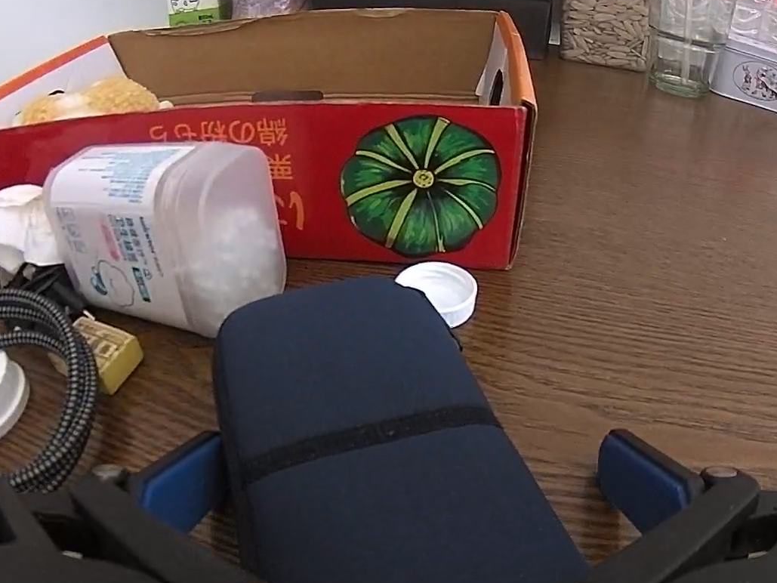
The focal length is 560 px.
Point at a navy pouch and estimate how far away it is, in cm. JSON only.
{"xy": [377, 473], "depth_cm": 11.0}
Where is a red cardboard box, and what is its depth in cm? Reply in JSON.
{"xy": [393, 121], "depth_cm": 19.3}
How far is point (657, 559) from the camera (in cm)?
6.4
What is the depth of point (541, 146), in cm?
34.4
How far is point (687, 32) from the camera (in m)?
0.457
